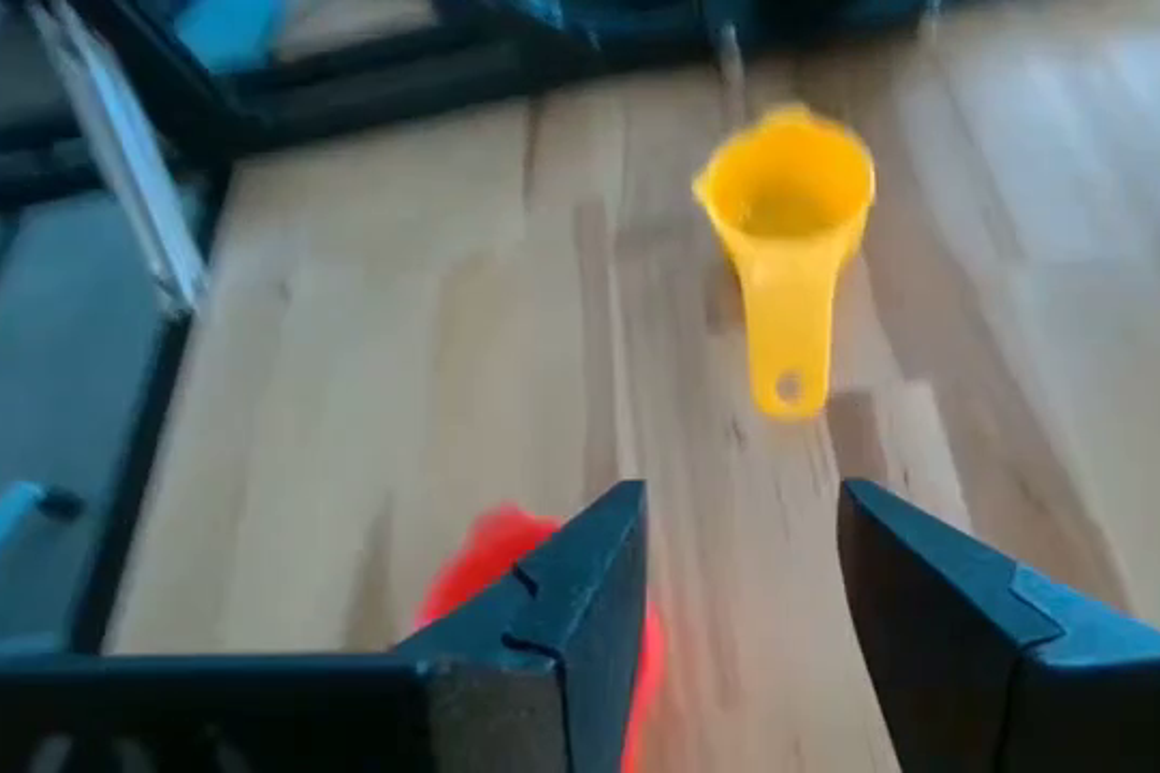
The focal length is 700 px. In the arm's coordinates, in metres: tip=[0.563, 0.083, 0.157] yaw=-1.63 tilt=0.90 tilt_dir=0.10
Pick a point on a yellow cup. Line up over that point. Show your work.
Yellow cup: at (785, 183)
Going straight down, the gripper lands at: (802, 663)
Offset right in the image ~ 0.009 m, after correcting for the viewing angle (in raw pixels, the point is left of the landing spot)
Offset up in the image ~ 0.209 m
Image right, in the arm's axes = (cos(yaw), sin(yaw)) = (cos(-1.63), sin(-1.63)) = (-0.059, -0.998)
Image up, in the arm's axes = (-sin(yaw), cos(yaw)) = (0.998, -0.059)
Move = offset right * image right + offset up * image up = 0.009 * (-0.059, -0.998) + 0.209 * (0.998, -0.059) = (0.208, -0.021) m
Target = tip + move = (0.563, 0.083) + (0.208, -0.021) = (0.771, 0.062) m
Distance to move = sqrt(0.208**2 + (-0.021)**2) = 0.209 m
Lined up before moving (within 0.02 m)? 0.209 >= 0.02, so no
